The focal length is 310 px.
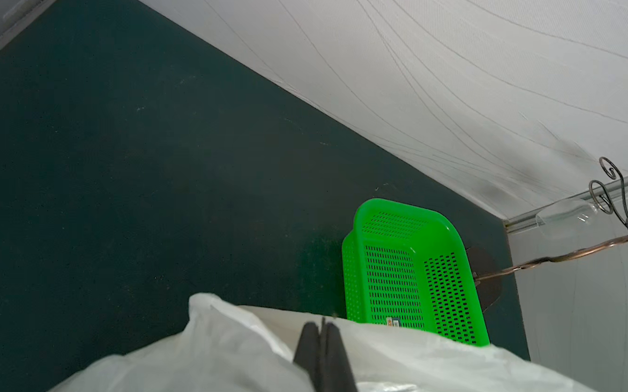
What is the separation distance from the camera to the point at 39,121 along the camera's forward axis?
0.413 m

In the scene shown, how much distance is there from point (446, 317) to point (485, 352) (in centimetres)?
53.4

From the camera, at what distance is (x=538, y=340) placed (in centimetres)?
77.7

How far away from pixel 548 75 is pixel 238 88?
582mm

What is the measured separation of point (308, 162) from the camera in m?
0.618

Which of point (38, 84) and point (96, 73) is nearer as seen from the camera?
point (38, 84)

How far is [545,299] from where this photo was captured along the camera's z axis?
79.1cm

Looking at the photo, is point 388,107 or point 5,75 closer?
point 5,75

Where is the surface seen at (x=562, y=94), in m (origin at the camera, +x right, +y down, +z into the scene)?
(0.482, -0.186, 0.587)

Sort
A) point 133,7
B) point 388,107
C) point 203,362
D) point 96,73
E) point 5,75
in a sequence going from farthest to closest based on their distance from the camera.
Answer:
1. point 388,107
2. point 133,7
3. point 96,73
4. point 5,75
5. point 203,362

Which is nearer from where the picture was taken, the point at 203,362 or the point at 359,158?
the point at 203,362

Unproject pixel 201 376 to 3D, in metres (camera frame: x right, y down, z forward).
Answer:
(-0.033, 0.049, 0.097)

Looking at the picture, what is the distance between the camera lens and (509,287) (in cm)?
80.6

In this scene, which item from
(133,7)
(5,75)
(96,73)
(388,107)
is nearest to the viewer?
(5,75)

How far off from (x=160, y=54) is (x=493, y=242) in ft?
2.867

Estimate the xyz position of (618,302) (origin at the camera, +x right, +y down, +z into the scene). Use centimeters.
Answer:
(64.8, 21.0, 67.9)

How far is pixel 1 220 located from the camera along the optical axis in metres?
0.365

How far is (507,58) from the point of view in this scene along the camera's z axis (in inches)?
21.41

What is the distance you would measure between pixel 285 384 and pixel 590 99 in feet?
2.554

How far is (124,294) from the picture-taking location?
15.75 inches

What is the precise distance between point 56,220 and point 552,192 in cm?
104.6

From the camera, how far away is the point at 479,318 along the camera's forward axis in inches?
22.89

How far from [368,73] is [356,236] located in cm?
31.1
